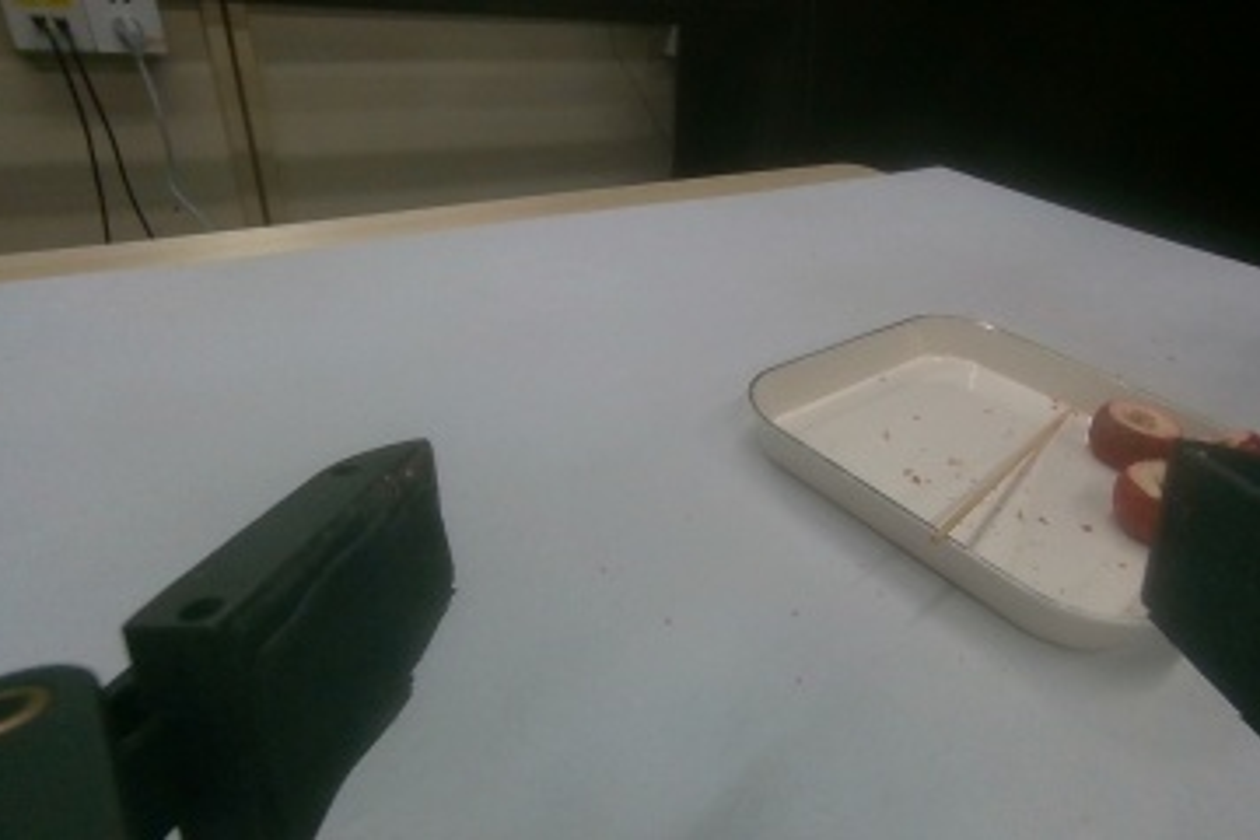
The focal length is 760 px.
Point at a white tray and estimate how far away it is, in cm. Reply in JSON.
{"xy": [901, 411], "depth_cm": 29.9}
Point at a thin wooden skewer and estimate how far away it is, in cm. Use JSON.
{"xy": [1023, 456], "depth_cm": 27.8}
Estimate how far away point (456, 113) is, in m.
1.47
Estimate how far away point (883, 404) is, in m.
0.30
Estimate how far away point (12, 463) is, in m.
0.22
